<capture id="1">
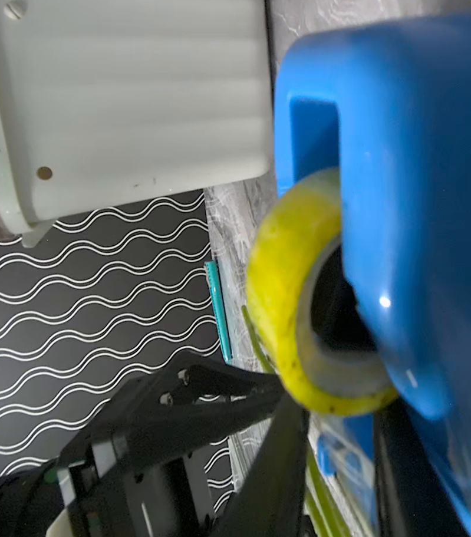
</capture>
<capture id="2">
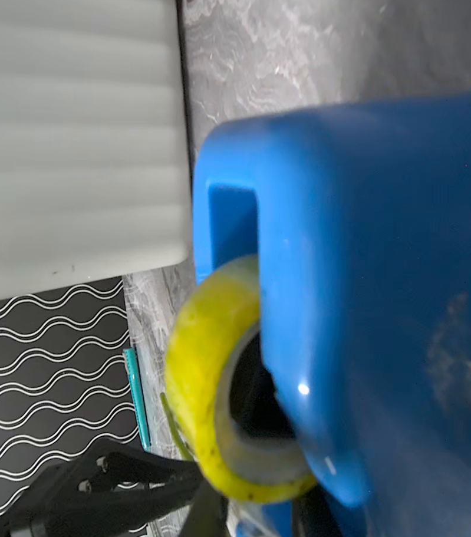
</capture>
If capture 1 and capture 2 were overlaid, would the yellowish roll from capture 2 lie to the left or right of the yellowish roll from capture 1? left
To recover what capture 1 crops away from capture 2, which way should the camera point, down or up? up
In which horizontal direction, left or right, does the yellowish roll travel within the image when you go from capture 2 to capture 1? right
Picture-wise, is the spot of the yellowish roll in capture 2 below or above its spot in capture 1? below
